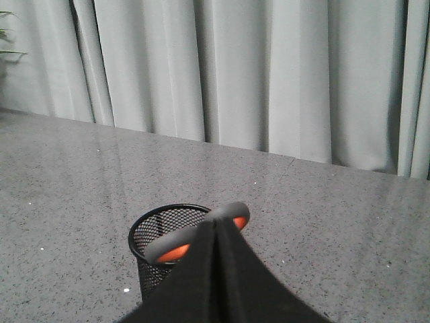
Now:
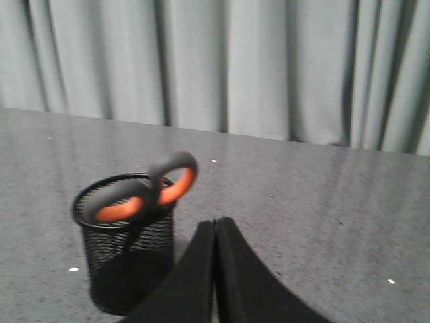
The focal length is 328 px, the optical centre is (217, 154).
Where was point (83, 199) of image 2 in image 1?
[139, 229]
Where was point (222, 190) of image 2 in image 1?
[265, 216]
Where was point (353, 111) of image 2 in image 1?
[401, 138]
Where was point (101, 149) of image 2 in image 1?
[146, 164]
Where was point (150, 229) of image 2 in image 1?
hidden
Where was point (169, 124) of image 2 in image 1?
[209, 139]
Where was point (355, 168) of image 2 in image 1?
[402, 200]
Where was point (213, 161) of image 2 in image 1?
[255, 183]
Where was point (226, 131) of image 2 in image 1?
[265, 150]
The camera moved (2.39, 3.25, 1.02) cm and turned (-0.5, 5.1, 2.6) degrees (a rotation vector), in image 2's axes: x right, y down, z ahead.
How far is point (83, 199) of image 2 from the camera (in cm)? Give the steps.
In image 1: (139, 229)
Lens distortion: small
Corrected for the turn = (139, 229) rotated by (0.5, -5.1, -2.6) degrees = (111, 232)
Parallax in y = 232 - 199 = 33 px
Pixels from centre = 232 - 154 = 78 px
Depth = (focal length * move down - pixels from centre * move ahead) / parallax = (328 * 3.25 - 78 * 1.02) / 33 = (1066 - 79.56) / 33 = 986.44 / 33 = 29.9 cm
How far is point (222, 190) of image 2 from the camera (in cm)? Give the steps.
In image 1: (265, 216)
Lens distortion: small
Corrected for the turn = (265, 216) rotated by (0.5, -5.1, -2.6) degrees = (238, 211)
Parallax in y = 211 - 190 = 21 px
Pixels from centre = 211 - 154 = 57 px
Depth = (focal length * move down - pixels from centre * move ahead) / parallax = (328 * 3.25 - 57 * 1.02) / 21 = (1066 - 58.14) / 21 = 1007.86 / 21 = 48.0 cm
